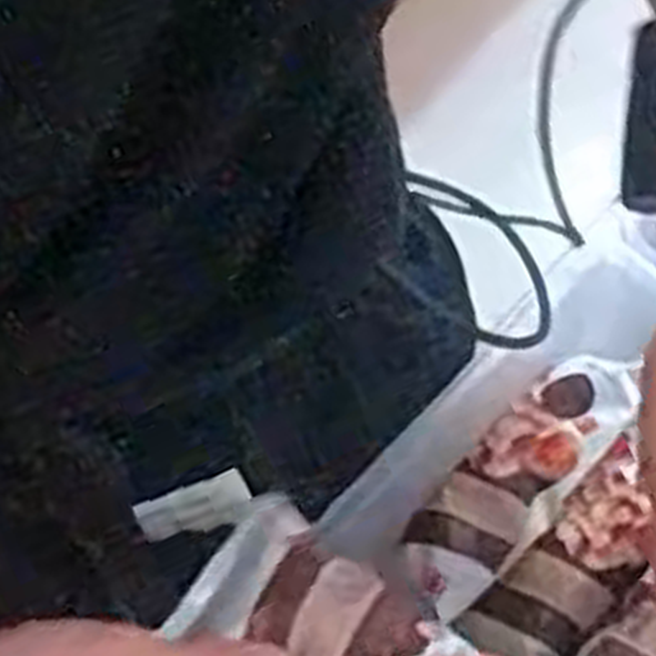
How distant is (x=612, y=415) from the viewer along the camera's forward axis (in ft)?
1.95

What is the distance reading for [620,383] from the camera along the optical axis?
1.947 ft

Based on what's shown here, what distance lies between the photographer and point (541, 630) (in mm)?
576

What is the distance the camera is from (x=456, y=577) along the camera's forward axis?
0.58m

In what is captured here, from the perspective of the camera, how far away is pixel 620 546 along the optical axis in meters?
0.58

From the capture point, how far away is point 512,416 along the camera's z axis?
593 mm

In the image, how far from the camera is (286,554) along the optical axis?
46.8 centimetres

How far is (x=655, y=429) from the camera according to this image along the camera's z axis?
444 mm

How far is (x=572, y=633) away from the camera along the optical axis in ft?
1.88
